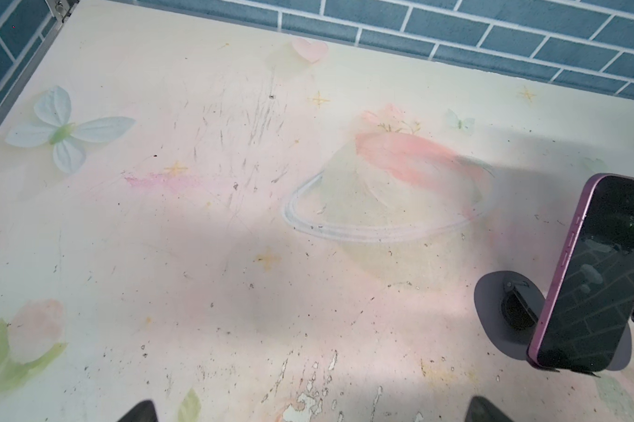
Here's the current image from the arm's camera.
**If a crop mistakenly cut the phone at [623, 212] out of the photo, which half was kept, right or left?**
left

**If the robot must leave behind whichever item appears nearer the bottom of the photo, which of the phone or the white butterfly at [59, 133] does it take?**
the white butterfly

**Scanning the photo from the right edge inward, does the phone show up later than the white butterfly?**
no

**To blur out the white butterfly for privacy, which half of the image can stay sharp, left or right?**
right

